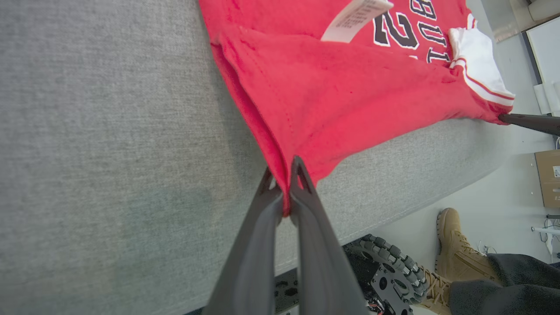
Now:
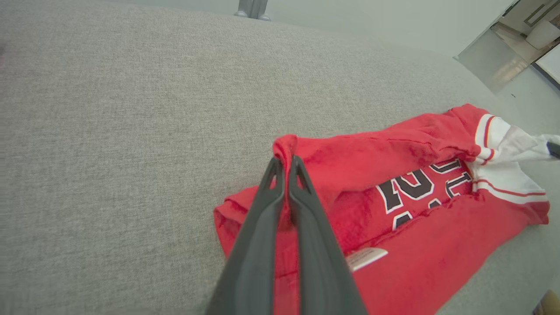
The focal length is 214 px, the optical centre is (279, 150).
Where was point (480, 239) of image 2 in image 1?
[441, 105]
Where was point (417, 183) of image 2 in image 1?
[405, 35]
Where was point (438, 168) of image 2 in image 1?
[426, 35]
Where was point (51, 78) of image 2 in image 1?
out of view
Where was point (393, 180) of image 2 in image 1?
[383, 17]
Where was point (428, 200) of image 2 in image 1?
[410, 53]
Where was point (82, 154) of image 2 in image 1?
out of view
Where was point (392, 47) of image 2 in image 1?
out of view
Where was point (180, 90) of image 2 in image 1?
out of view
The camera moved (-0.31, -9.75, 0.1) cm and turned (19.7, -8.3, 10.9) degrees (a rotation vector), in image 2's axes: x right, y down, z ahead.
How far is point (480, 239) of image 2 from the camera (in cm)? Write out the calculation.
In image 1: (441, 105)
Lens distortion: too large to triangulate
Depth by eye: about 20.3 cm
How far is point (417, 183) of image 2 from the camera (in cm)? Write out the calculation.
In image 1: (405, 35)
Lens distortion: small
Corrected for the turn = (405, 35) rotated by (-19.7, 8.3, -10.9) degrees = (413, 89)
Shift in y = 89 - 183 = -94 px
Pixels from centre = 89 - 150 = -61 px
Depth = (focal length * move down - pixels from centre * move ahead) / shift = (214 * (-9.75) - (-61) * 0.1) / (-94) = (-2086.5 - (-6.1)) / (-94) = -2080.4 / (-94) = 22.1 cm
